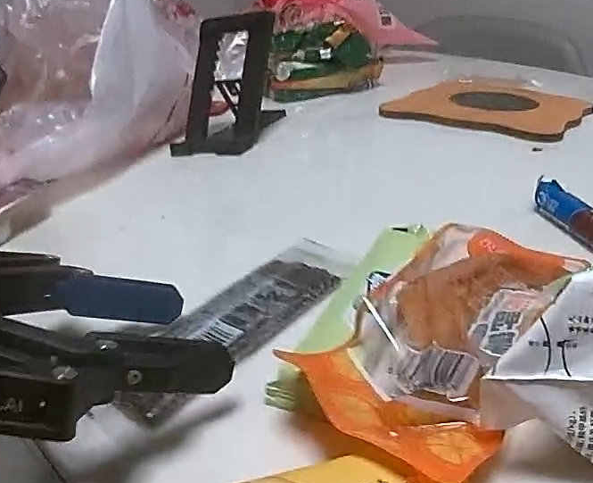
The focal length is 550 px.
camera to the point at (231, 156) distance pls
Answer: 0.484 metres
How far is the point at (155, 437) from me, looking through this camera?
Answer: 0.195 metres
Could you work out the distance between the point at (363, 72) and the point at (155, 437)?
Answer: 0.557 metres
From the camera's point of view, is the point at (106, 90) more than 0.6 metres away? Answer yes or no.
Answer: no
Give me the depth of the point at (586, 439).
Answer: 0.138 metres
